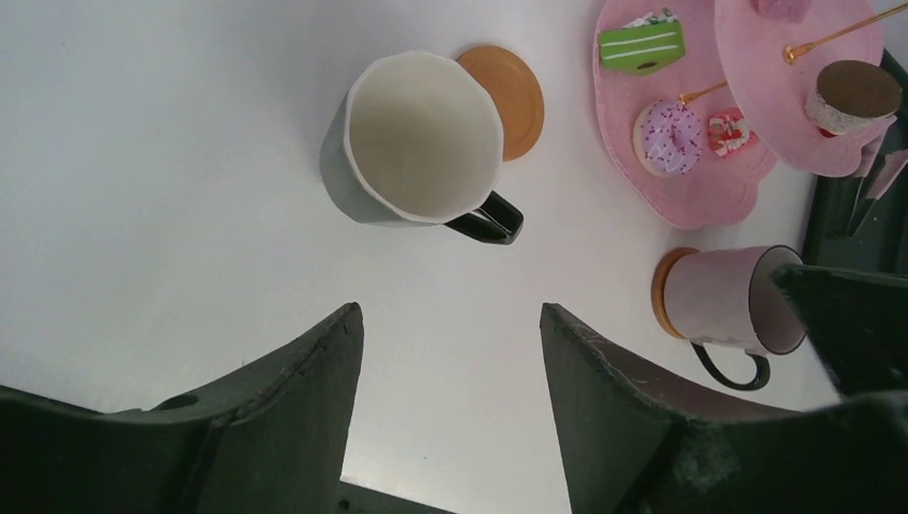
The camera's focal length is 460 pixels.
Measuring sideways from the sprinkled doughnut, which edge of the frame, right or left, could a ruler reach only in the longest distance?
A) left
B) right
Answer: A
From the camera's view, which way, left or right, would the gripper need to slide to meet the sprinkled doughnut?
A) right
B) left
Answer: A
